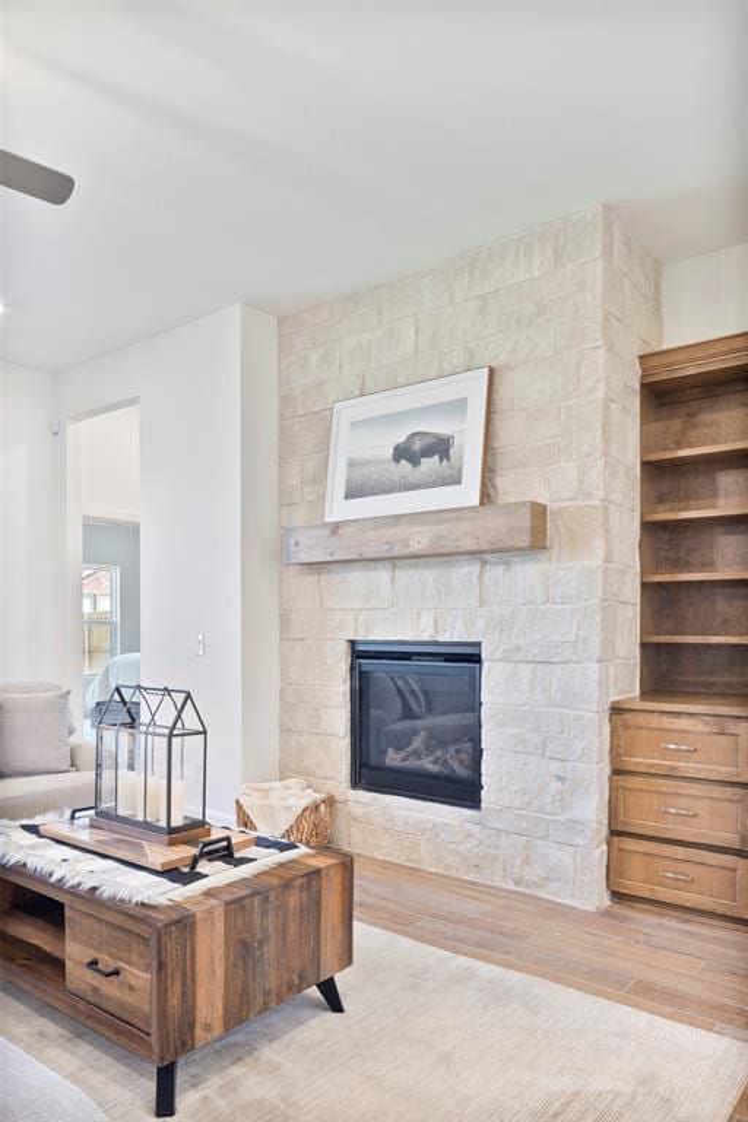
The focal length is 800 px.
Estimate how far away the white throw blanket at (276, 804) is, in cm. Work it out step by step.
Opposite edges: (236, 808), (326, 795)
Real size ~ 43.2 cm
Size in pixels = sqrt((326 - 236)**2 + (808 - 795)**2) = 91 px
Distance from the camera = focal length * real size / size in pixels = 800 * 43.2 / 91 = 379.8 cm
